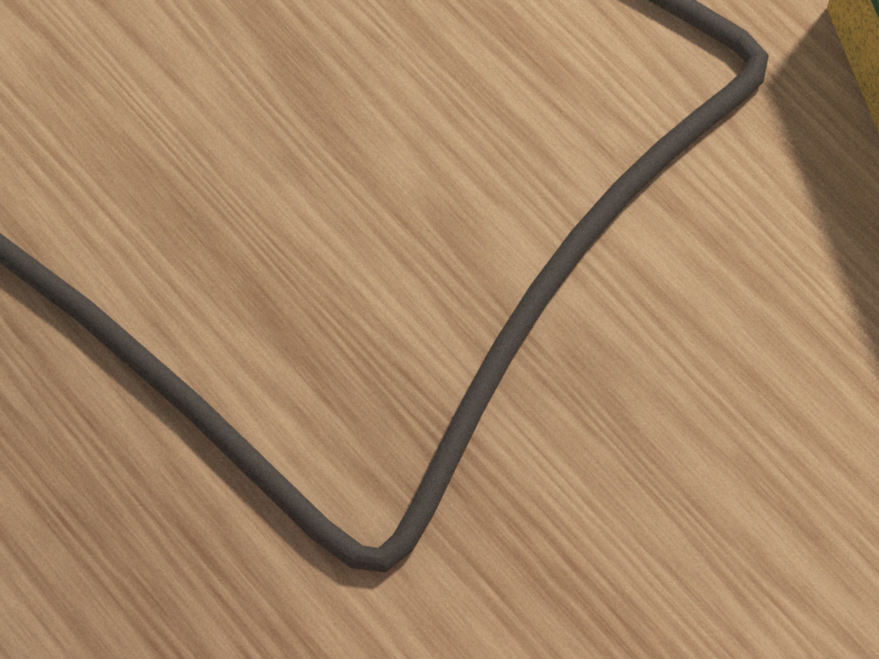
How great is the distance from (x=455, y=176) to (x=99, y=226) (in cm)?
9.3

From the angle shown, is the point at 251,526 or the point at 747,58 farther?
the point at 747,58

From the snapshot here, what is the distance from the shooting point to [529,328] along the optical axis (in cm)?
57.1

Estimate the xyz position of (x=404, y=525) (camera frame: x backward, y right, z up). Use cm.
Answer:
(-54.8, -0.8, -4.7)

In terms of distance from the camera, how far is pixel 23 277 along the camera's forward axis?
575 mm

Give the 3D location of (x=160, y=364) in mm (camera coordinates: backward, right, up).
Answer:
(-565, -69, -9)

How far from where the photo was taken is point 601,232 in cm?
58.3

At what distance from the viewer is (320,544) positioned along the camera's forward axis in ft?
1.80

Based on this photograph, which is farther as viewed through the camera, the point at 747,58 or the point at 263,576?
the point at 747,58

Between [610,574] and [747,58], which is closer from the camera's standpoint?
[610,574]

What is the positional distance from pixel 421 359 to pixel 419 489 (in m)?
0.04

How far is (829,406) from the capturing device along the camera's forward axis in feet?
1.86

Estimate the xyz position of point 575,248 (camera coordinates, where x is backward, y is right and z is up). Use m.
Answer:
(-0.578, 0.034, 0.020)

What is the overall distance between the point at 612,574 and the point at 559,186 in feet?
0.35

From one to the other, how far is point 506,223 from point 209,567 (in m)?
0.12

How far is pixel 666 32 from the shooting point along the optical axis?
0.61 metres

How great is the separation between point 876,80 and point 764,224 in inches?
1.85

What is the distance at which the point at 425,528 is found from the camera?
1.804 ft

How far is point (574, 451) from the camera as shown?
56.2cm

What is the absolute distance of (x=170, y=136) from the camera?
0.60 metres

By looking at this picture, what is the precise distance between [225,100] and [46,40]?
0.169 feet
